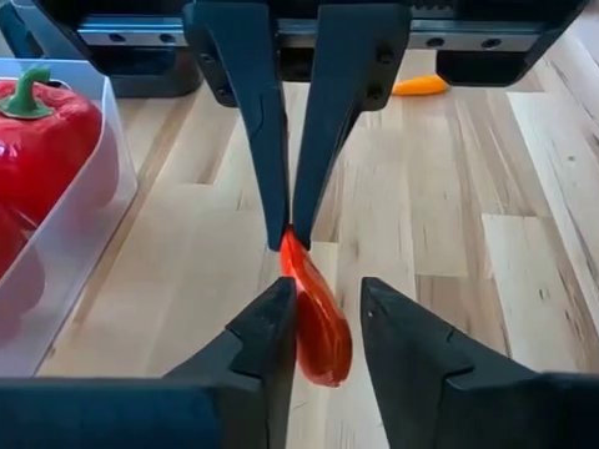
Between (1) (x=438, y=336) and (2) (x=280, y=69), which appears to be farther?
(2) (x=280, y=69)

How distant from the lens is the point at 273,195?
0.130 metres

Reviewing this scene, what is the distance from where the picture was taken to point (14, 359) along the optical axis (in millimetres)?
185

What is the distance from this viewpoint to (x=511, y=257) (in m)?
0.232

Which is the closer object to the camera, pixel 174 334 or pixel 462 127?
pixel 174 334

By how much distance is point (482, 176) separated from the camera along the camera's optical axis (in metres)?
0.276

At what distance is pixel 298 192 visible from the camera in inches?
5.10

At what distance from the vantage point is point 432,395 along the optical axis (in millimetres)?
62

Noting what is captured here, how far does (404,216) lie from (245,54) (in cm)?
15.9

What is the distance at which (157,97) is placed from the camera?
35.8cm

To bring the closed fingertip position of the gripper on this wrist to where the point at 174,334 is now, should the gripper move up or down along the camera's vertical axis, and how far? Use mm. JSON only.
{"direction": "down", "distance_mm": 37}

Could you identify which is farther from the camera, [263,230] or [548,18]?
[263,230]

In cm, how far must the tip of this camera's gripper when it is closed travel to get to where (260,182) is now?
4.5

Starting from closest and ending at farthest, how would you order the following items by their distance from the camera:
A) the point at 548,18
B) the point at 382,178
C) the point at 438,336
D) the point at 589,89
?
the point at 438,336 < the point at 548,18 < the point at 382,178 < the point at 589,89

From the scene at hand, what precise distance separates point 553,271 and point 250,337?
0.215 m

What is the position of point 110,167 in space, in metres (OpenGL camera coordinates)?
(-0.114, 0.034, -0.241)

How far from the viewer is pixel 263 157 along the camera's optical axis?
0.131 metres

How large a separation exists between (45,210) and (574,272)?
0.934ft

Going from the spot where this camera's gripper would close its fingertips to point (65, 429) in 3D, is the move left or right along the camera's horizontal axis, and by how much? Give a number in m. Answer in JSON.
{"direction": "left", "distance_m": 0.030}

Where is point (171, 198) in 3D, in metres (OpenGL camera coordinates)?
(-0.087, 0.017, -0.275)

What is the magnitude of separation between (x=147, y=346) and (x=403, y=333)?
0.555 feet

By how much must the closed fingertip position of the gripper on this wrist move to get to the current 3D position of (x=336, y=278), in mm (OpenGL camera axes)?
(11, -10, -118)

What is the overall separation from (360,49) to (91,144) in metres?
0.164

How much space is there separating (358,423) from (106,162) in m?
0.196

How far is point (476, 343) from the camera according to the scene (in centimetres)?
6.8

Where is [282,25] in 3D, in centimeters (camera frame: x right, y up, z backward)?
(-0.6, 6.6, -13.4)

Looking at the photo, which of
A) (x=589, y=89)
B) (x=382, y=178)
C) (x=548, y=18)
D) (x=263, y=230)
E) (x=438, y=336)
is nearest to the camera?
(x=438, y=336)
